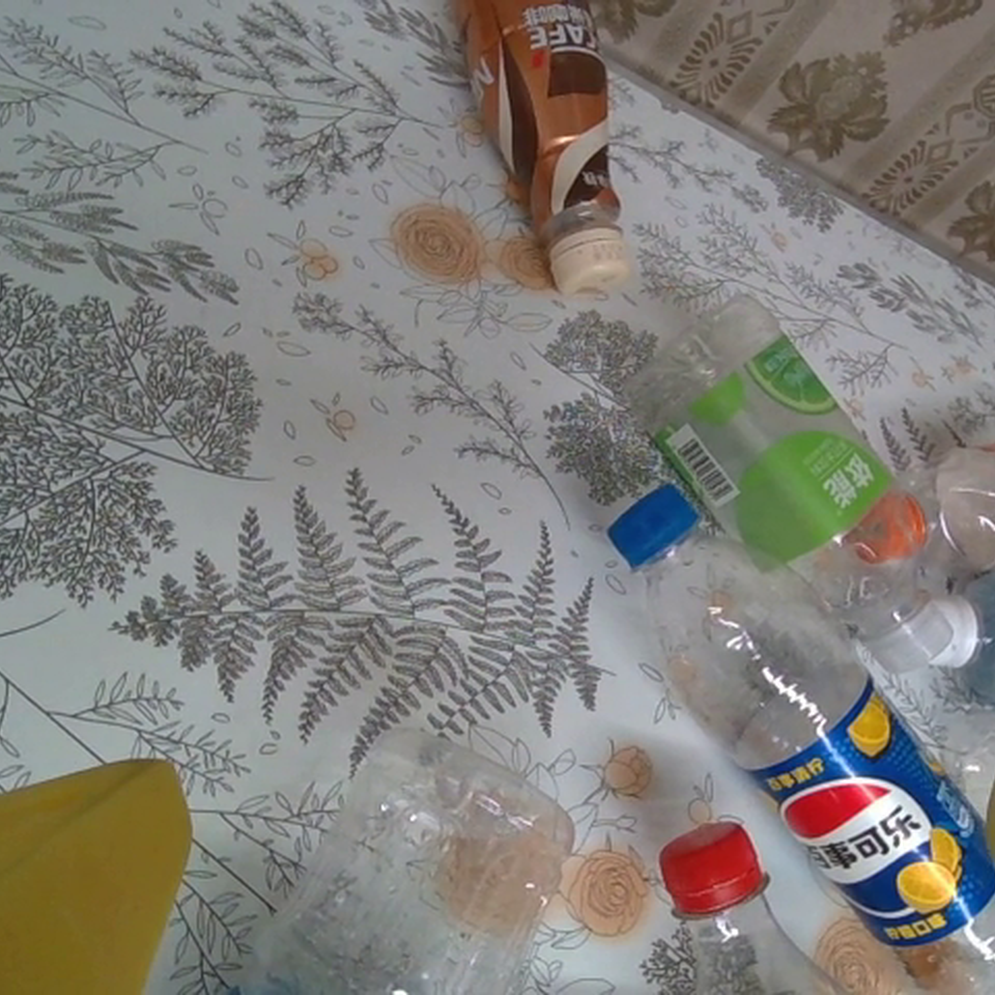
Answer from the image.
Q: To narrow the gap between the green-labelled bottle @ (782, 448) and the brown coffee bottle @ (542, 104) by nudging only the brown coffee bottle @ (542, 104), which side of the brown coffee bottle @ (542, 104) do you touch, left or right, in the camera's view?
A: left
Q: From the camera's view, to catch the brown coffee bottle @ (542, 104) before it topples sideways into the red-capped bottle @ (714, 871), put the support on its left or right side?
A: right
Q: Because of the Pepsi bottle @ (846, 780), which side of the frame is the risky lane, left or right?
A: right
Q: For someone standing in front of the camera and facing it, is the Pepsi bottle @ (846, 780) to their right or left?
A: left
